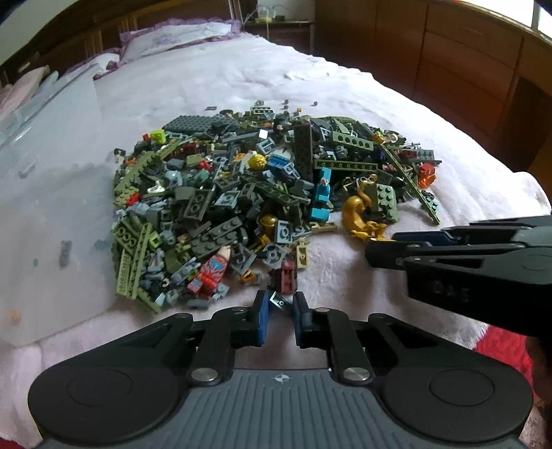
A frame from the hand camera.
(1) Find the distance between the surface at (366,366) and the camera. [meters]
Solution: Depth: 0.062 meters.
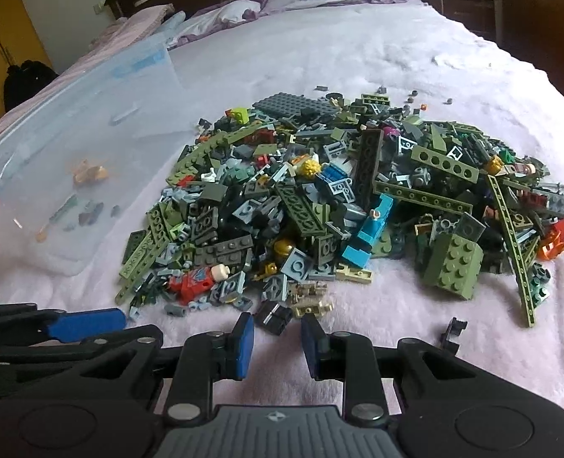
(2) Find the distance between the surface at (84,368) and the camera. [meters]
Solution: Depth: 0.064 meters.
